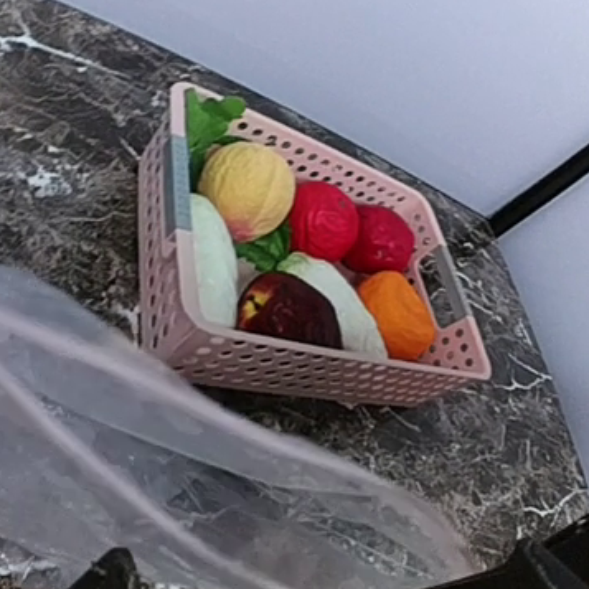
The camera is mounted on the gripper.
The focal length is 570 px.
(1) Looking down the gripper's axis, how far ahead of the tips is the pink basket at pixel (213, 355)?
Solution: around 21.8 centimeters
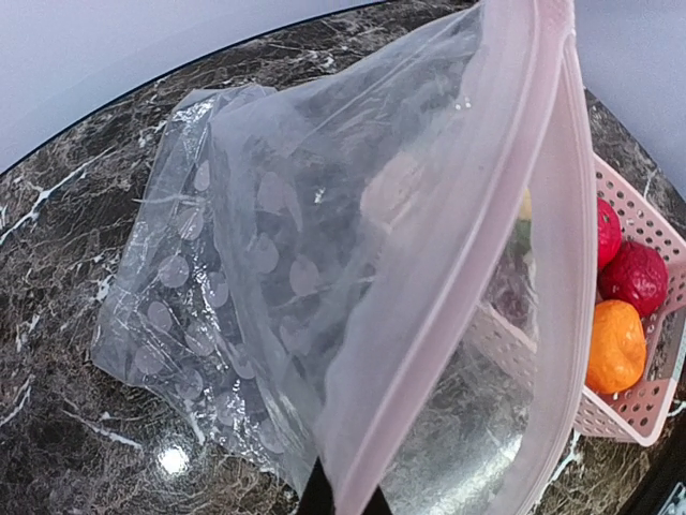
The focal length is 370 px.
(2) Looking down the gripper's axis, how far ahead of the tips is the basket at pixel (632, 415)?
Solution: around 8.0 centimeters
